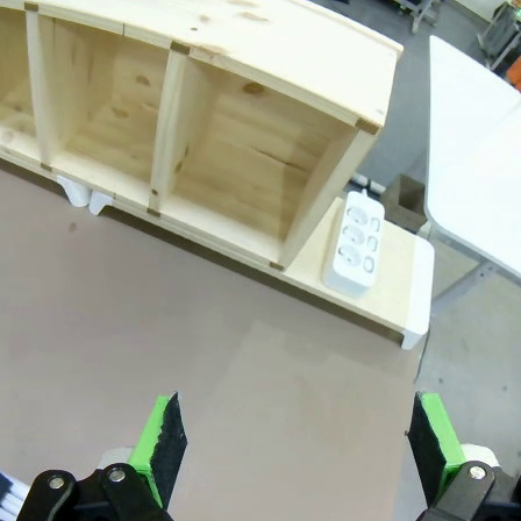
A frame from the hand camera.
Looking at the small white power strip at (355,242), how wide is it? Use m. 0.073m, roughly.
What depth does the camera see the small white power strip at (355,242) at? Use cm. I'd estimate 62.6cm.
